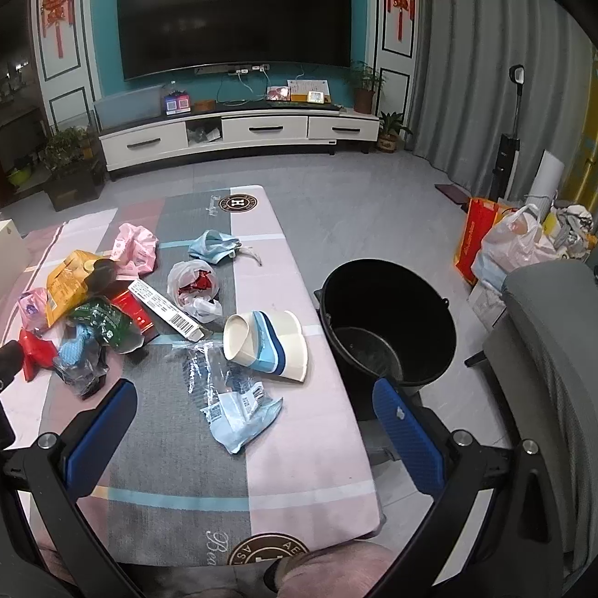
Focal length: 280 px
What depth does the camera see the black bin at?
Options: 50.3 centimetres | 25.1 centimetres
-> 50.3 centimetres
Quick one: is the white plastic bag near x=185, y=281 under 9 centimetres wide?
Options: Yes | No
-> Yes
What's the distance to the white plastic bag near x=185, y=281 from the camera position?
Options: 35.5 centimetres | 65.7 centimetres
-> 35.5 centimetres
